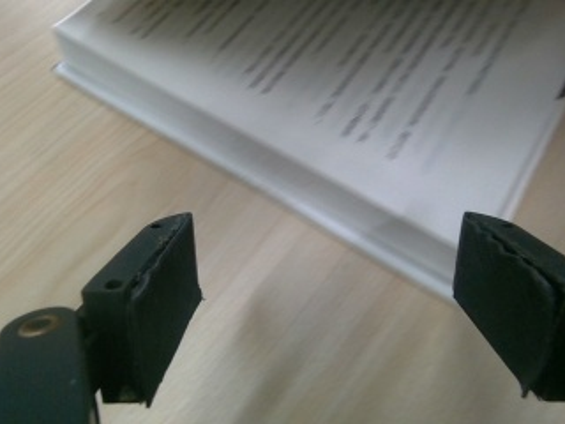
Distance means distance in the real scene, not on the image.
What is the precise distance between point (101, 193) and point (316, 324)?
0.343ft

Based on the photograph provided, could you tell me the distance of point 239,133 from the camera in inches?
6.61

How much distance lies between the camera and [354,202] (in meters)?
0.150

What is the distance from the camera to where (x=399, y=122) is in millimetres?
161

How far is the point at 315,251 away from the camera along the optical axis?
0.144 metres

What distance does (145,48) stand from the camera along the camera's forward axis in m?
0.193

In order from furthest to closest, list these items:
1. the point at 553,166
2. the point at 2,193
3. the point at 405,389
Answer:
1. the point at 2,193
2. the point at 553,166
3. the point at 405,389

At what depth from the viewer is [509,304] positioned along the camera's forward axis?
0.076 metres

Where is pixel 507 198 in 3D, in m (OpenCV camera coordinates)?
(0.085, -0.005, 0.143)

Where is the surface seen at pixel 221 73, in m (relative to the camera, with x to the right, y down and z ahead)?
(-0.029, -0.066, 0.182)

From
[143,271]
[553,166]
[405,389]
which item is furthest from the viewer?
[553,166]

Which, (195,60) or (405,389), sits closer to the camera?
(405,389)

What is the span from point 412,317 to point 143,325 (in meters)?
0.095

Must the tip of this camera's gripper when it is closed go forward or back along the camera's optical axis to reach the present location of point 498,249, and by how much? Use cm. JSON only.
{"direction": "back", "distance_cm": 3.4}

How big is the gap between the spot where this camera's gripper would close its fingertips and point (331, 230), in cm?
3.4

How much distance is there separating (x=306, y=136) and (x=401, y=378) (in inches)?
3.91

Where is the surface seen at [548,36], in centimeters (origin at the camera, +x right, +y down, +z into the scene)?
(12.0, -7.9, 16.9)

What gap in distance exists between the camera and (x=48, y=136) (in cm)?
17.7

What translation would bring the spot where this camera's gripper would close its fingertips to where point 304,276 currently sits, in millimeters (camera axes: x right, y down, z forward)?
(-4, 16, 27)

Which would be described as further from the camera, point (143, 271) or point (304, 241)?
point (304, 241)

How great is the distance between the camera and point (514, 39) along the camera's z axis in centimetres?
17.0

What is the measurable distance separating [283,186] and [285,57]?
0.224 feet

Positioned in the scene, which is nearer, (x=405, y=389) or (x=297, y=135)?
(x=405, y=389)

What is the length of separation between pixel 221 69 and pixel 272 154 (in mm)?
55

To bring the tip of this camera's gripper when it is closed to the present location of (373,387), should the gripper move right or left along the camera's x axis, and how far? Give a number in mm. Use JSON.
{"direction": "right", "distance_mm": 18}

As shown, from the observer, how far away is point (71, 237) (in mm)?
155

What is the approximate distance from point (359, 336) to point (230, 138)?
0.316 feet
